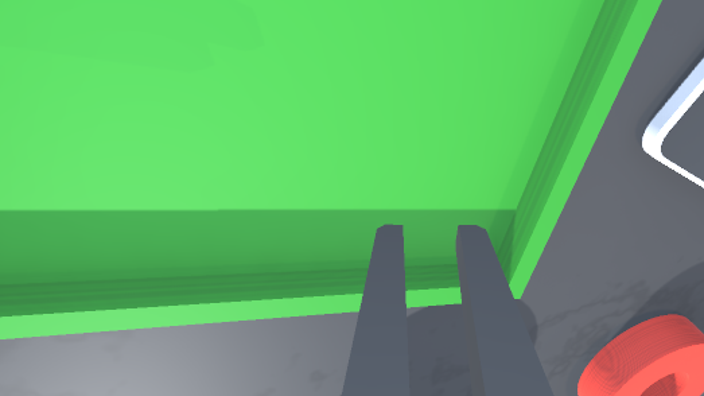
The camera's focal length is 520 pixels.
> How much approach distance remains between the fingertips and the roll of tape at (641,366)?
Approx. 46 millimetres
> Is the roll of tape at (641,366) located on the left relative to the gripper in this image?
No
